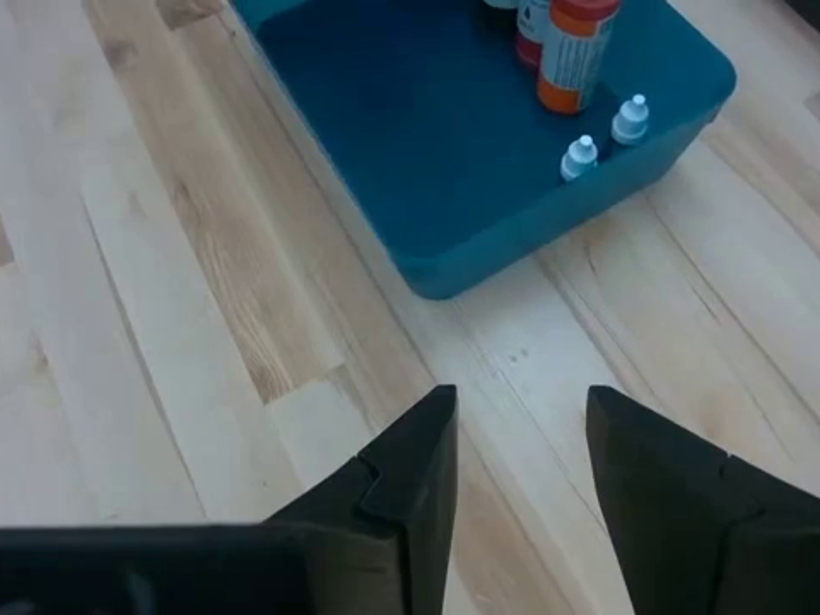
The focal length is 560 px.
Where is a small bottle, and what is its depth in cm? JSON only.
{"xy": [561, 77], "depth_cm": 30.6}
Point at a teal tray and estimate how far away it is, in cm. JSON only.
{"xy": [409, 84], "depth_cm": 34.3}
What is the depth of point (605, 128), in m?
0.33
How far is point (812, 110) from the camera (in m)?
0.33
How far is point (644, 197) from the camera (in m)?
0.31
